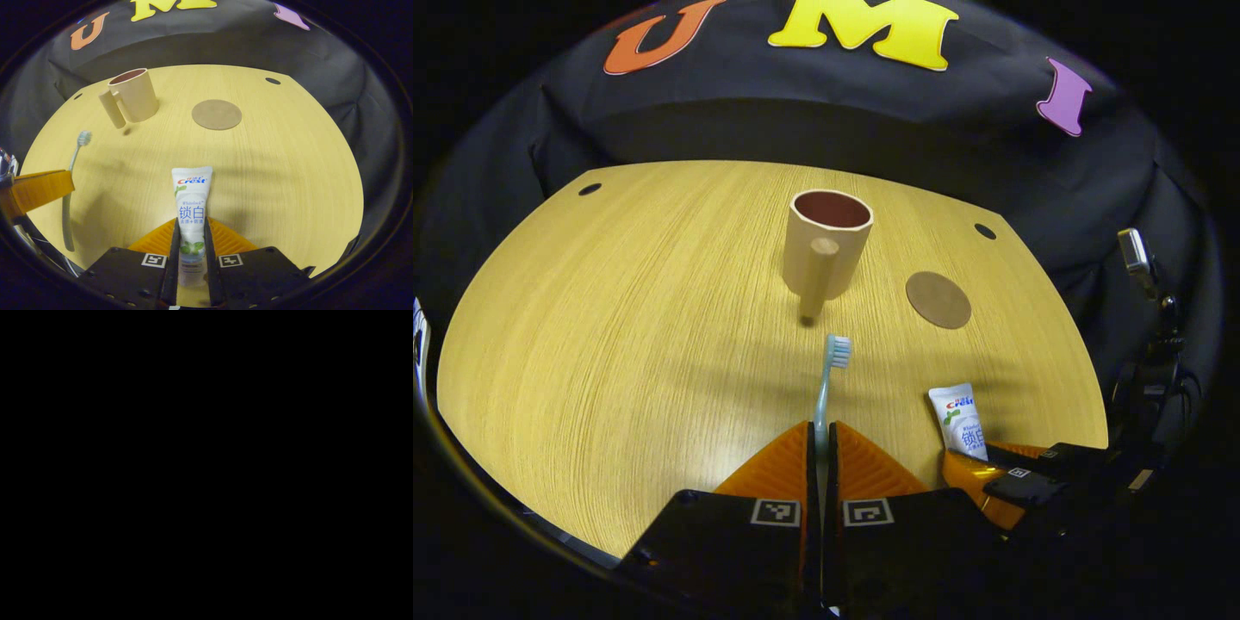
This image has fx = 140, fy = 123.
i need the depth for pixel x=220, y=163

That's 18.5 cm.

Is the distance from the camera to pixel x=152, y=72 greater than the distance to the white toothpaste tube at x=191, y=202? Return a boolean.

True

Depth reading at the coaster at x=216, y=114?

24.2 cm or so.

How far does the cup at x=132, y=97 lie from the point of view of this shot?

Roughly 18.7 cm.

